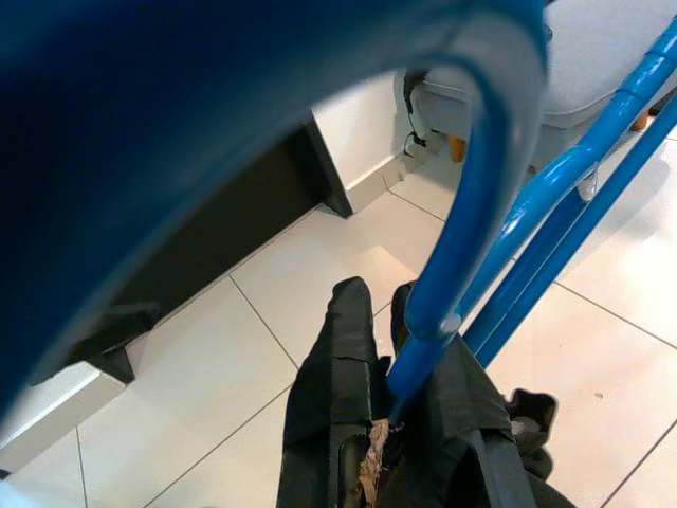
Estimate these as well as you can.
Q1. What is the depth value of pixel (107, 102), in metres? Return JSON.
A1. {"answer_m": 0.047}

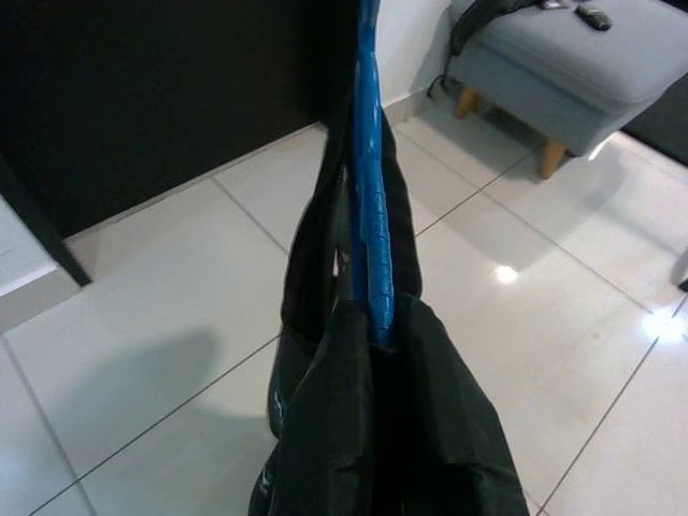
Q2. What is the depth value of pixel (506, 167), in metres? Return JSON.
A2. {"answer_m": 1.217}

